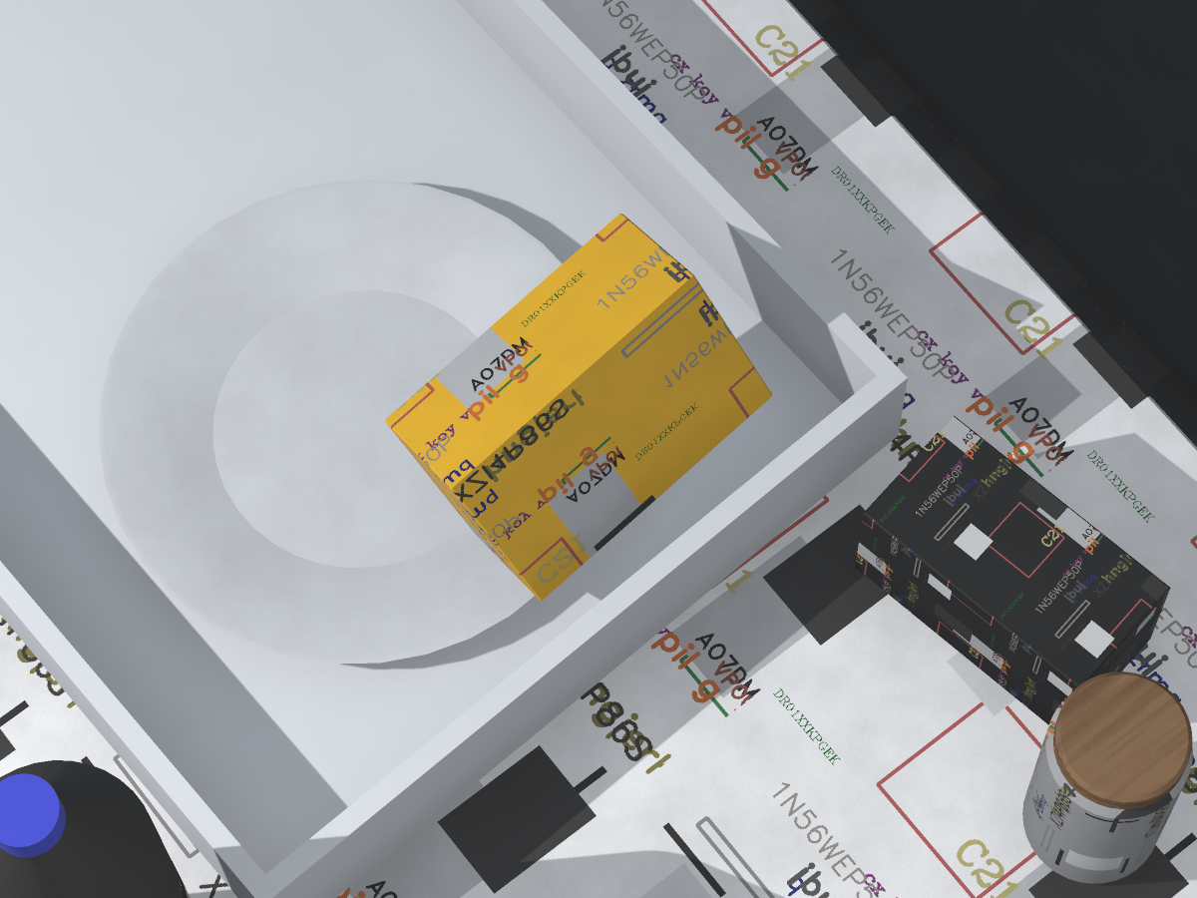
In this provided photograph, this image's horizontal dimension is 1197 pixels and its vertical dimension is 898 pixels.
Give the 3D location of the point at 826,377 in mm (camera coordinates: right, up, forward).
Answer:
(115, 36, 1797)

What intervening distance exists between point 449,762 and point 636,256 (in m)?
0.255

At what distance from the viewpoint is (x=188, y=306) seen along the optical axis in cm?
181.4

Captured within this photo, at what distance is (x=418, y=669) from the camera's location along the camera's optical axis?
5.761 feet

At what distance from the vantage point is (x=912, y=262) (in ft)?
6.019

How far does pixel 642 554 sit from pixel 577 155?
0.223m

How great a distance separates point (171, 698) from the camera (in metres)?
1.753

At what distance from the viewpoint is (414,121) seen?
1.866 meters

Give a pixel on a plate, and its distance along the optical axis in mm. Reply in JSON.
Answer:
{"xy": [296, 412], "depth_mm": 1803}

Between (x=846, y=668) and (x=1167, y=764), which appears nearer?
(x=1167, y=764)

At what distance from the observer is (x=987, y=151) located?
109.14 inches

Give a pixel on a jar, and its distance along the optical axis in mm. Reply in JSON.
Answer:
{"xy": [1107, 777], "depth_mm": 1588}

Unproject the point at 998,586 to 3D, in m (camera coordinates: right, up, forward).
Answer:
(0.189, -0.065, 1.687)

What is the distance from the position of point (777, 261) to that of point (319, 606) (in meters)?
0.281

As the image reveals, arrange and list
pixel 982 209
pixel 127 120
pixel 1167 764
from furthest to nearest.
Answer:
pixel 982 209
pixel 127 120
pixel 1167 764

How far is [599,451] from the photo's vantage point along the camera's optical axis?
5.577 ft

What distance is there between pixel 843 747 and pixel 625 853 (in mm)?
118

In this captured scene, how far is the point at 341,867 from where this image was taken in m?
1.684

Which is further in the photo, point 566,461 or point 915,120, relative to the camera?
point 915,120
